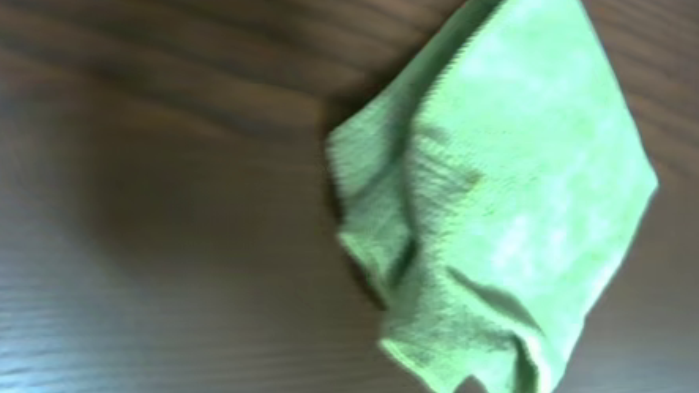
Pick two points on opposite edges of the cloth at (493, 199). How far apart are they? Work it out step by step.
Actual size ≈ 14.7 cm
Endpoints: (431, 43), (562, 373)
Size in pixels = √((562 − 431)² + (373 − 43)²) = 355 px
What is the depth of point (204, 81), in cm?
17.5
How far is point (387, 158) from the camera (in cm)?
19.6
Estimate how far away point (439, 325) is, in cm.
18.6
